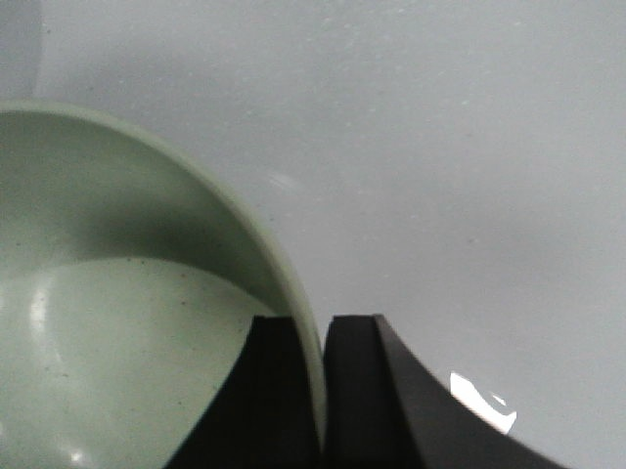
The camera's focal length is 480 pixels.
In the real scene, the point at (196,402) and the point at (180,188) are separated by 69 millimetres, point to point.
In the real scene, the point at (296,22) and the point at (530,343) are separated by 135 millimetres, point to point.
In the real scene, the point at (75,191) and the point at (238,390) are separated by 91 millimetres, point to point.
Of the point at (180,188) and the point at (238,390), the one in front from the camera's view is the point at (238,390).
